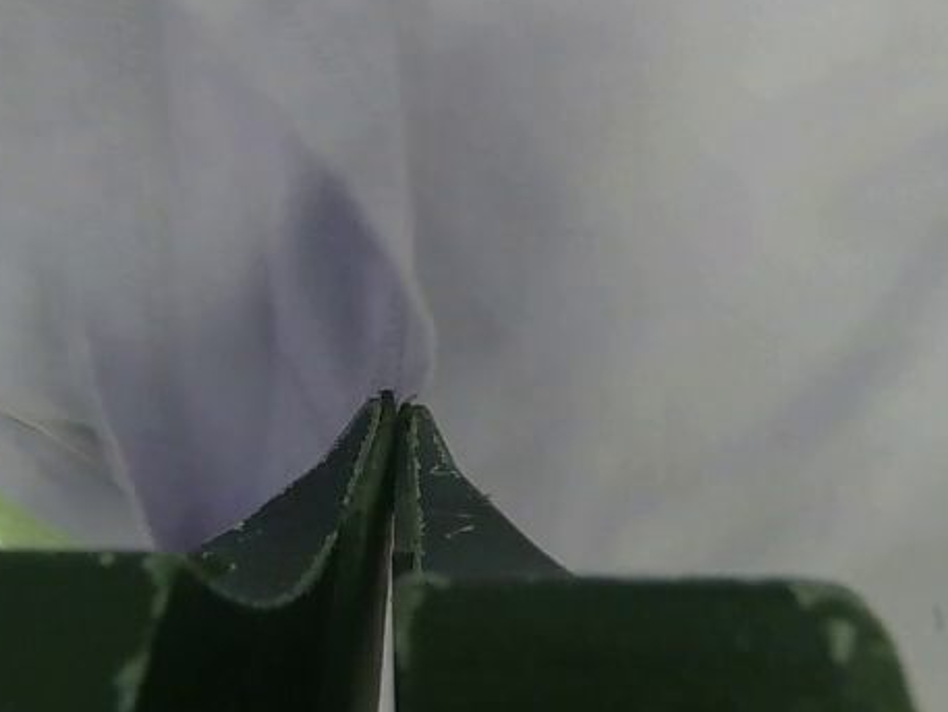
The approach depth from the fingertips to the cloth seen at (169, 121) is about 6 centimeters.
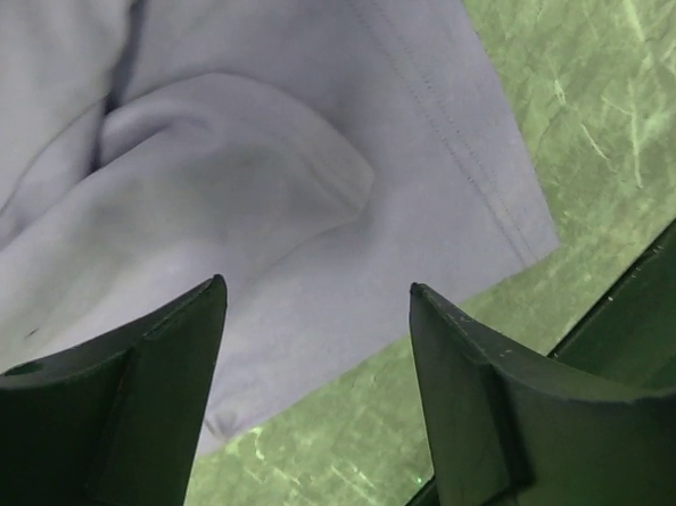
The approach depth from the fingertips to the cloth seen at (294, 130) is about 6 centimeters.
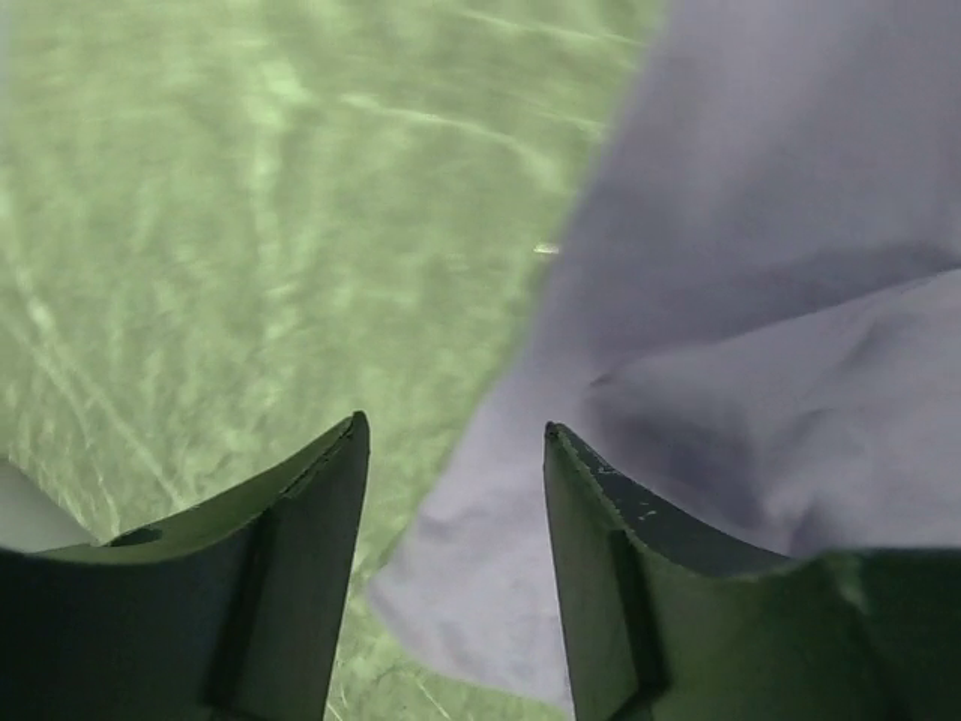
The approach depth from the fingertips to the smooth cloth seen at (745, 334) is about 4 centimeters.
